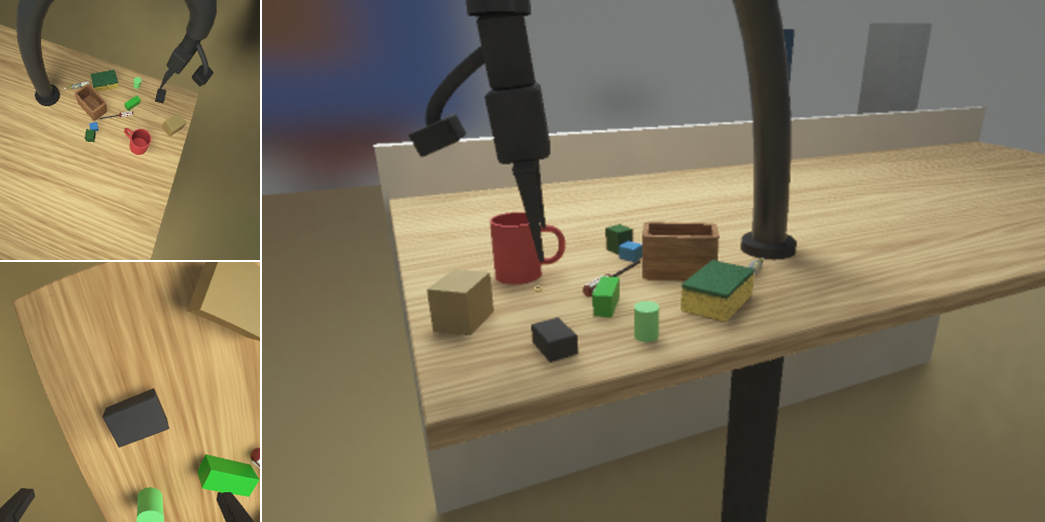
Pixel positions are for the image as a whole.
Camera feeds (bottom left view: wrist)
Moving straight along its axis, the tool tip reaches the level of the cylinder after 10.3 centimetres.
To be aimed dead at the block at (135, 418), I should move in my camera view up.
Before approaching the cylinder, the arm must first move 1.8 centimetres right and 8.6 centimetres down.
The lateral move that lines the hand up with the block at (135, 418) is 0.3 centimetres right.
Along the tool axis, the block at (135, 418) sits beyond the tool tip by 10.2 centimetres.
